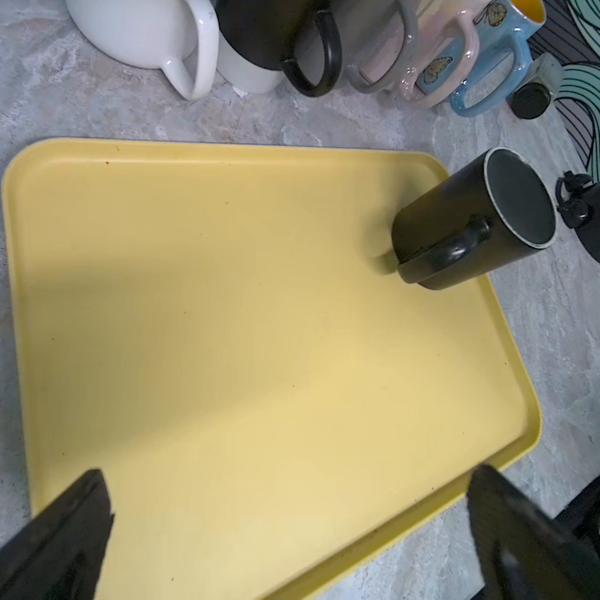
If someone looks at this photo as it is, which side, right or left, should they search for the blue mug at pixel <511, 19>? right
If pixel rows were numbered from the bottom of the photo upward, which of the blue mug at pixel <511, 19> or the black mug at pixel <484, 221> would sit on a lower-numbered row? the black mug
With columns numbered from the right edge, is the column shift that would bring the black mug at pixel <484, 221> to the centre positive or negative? positive
